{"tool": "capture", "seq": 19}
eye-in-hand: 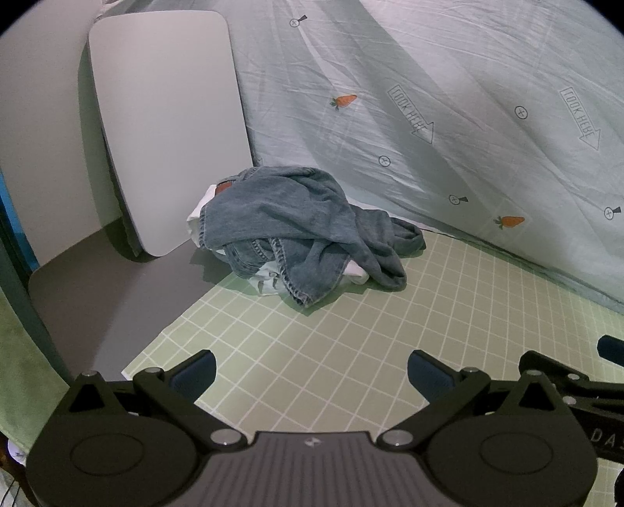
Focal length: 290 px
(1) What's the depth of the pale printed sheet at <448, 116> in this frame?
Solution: The camera is separated from the pale printed sheet at <448, 116> by 47.6 cm.
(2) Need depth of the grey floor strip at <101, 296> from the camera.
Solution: From the viewpoint of this photo, the grey floor strip at <101, 296> is 46.8 cm away.
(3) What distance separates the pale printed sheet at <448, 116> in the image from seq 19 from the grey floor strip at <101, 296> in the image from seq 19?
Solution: The segment joining the pale printed sheet at <448, 116> in the image from seq 19 and the grey floor strip at <101, 296> in the image from seq 19 has a length of 79.6 cm.
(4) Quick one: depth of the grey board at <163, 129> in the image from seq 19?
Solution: The range from the camera to the grey board at <163, 129> in the image from seq 19 is 49.3 cm.
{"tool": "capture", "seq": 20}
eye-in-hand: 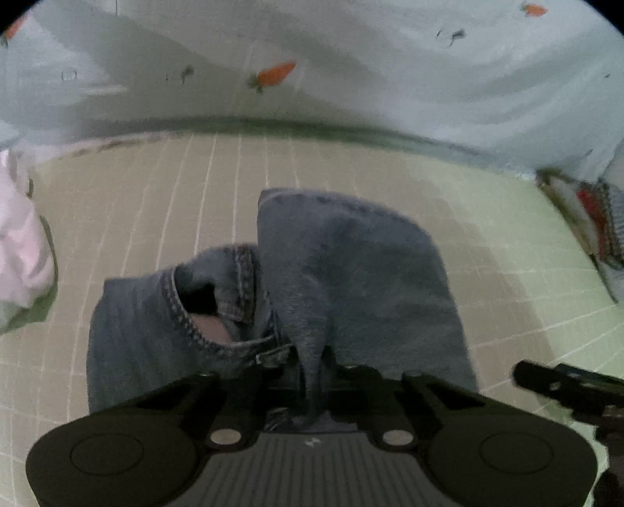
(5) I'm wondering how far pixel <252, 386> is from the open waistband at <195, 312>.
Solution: From the open waistband at <195, 312> to pixel <252, 386> it is 9.9 cm.
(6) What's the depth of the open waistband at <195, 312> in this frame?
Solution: From the viewpoint of this photo, the open waistband at <195, 312> is 17.0 cm away.
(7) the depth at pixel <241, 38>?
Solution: The z-distance from the camera to pixel <241, 38> is 26.1 cm.
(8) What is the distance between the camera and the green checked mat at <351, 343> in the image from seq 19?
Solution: The green checked mat at <351, 343> in the image from seq 19 has a depth from the camera of 41.4 cm.
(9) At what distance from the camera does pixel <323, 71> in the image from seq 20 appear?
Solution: Relative to the camera, pixel <323, 71> in the image from seq 20 sits at a depth of 32.1 cm.
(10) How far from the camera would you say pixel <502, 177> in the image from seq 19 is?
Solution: The distance from the camera to pixel <502, 177> in the image from seq 19 is 48.1 cm.
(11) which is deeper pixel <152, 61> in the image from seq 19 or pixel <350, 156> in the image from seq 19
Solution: Between pixel <152, 61> in the image from seq 19 and pixel <350, 156> in the image from seq 19, the object deeper in the scene is pixel <350, 156> in the image from seq 19.
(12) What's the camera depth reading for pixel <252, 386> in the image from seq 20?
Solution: The camera sees pixel <252, 386> in the image from seq 20 at a depth of 8.9 cm.
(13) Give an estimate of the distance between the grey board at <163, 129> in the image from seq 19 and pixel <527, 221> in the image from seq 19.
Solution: Measured point to point, the grey board at <163, 129> in the image from seq 19 and pixel <527, 221> in the image from seq 19 are 81.3 cm apart.
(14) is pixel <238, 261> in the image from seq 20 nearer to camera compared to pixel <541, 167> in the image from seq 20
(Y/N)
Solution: Y.
